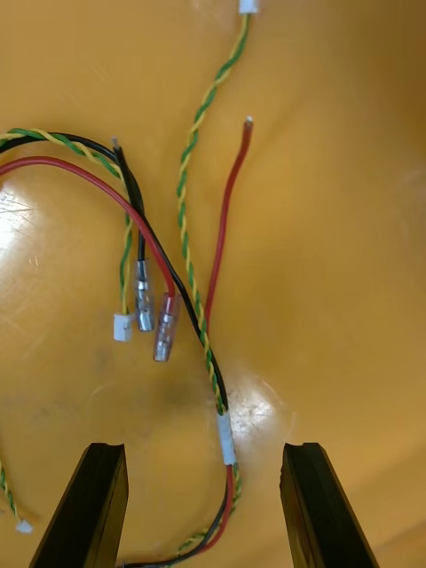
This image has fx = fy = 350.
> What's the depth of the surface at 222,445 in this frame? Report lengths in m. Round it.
Around 0.13 m
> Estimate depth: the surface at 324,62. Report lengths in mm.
Around 86 mm
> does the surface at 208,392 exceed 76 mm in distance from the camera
Yes
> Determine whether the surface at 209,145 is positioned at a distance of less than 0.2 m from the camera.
Yes
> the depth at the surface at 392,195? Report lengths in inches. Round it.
Around 4 in
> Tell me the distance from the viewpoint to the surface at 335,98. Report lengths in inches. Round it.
Around 4 in
